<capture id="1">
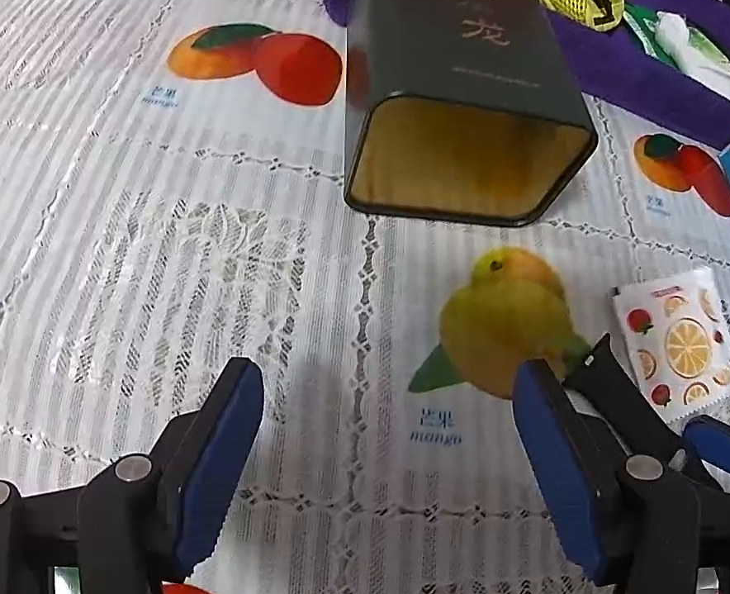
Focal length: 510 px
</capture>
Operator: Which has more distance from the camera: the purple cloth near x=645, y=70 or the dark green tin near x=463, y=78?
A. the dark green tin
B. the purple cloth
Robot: B
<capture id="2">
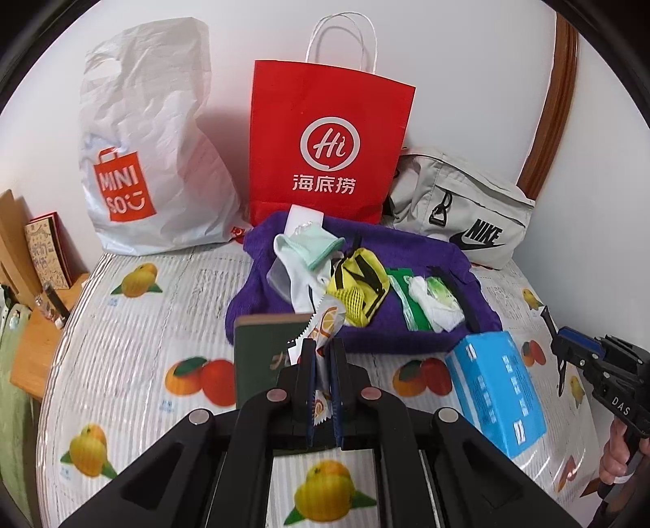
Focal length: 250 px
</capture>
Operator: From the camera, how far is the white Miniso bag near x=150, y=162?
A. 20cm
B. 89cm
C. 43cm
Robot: A
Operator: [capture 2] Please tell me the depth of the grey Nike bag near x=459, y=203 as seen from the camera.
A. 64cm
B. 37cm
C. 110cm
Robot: B
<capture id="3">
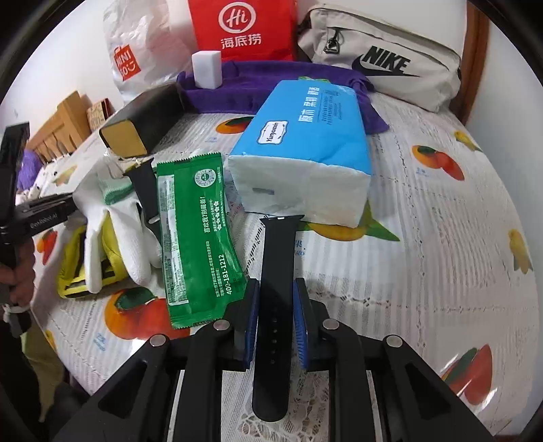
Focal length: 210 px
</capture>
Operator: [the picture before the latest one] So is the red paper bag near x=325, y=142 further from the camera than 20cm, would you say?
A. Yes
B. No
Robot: A
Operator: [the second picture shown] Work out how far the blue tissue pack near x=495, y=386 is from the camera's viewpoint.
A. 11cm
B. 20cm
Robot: B
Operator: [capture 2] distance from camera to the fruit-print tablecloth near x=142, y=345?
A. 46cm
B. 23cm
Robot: B
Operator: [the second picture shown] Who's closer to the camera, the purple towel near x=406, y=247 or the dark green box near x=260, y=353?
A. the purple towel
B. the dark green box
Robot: B
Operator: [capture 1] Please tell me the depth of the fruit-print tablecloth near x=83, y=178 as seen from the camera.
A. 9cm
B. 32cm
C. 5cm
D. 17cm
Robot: D
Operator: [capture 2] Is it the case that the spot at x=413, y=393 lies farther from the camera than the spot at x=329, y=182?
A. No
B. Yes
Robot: A
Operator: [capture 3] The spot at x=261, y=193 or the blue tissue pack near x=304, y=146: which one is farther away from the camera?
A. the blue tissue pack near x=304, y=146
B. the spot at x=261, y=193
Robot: B
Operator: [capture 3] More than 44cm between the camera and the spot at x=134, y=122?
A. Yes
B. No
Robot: B
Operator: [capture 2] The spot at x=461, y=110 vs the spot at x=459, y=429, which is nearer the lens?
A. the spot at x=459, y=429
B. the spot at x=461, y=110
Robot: A
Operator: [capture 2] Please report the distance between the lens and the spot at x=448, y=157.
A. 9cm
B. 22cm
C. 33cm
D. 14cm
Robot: C
